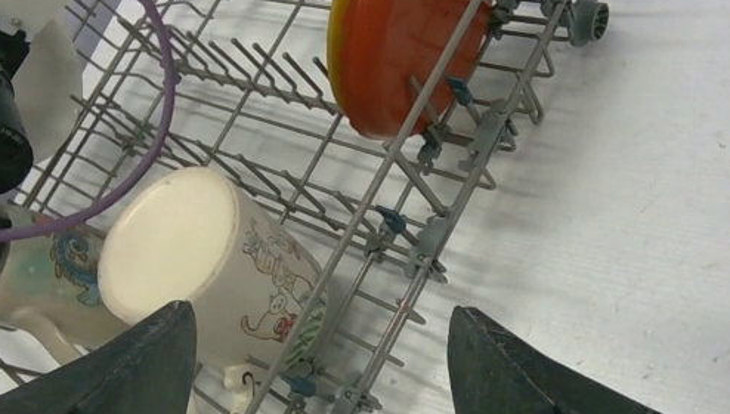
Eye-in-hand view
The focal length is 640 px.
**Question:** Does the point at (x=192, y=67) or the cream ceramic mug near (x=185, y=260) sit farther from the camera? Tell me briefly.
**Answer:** The point at (x=192, y=67), by depth.

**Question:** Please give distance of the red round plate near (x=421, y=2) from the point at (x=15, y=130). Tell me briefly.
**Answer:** 0.250 m or so.

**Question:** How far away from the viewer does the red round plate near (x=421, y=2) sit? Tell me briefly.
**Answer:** Maybe 0.351 m.

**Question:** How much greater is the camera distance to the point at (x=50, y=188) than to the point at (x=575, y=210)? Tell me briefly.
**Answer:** by 0.227 m

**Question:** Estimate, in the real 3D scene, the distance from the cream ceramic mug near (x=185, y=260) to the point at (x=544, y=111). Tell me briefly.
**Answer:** Around 0.276 m, point to point.

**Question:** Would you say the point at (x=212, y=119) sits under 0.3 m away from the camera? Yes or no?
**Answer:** No

